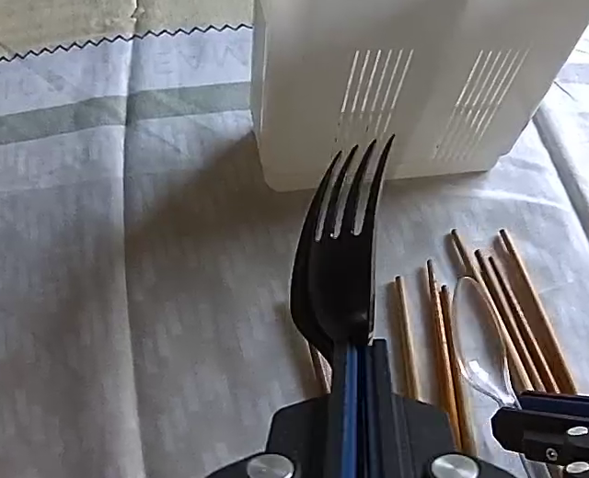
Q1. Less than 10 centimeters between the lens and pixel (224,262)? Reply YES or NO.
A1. NO

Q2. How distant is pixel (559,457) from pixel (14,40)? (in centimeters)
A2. ~37.5 centimeters

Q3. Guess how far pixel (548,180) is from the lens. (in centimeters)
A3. Close to 30.2 centimeters.

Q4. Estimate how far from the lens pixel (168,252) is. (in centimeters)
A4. 26.1 centimeters or so.

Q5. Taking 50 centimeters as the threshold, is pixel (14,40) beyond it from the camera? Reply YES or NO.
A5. NO

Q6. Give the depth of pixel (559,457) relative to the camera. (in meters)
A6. Roughly 0.160 meters.

